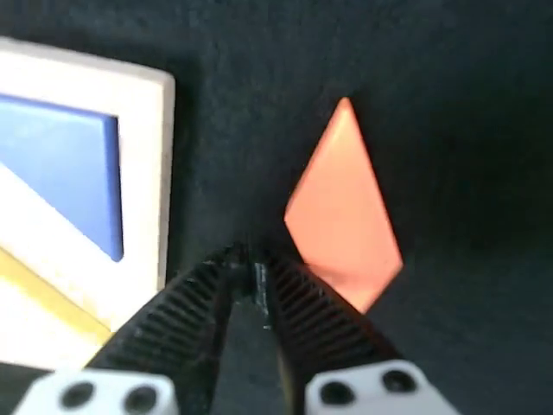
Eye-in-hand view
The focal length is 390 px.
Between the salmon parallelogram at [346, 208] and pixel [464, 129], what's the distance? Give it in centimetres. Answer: about 3.6 cm
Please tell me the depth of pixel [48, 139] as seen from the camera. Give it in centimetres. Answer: about 9.6 cm
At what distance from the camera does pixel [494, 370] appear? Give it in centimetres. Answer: about 15.0 cm
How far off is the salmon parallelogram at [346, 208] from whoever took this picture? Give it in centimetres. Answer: about 11.0 cm
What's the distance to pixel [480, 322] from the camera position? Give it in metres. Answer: about 0.136 m
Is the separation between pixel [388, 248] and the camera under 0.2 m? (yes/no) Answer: yes
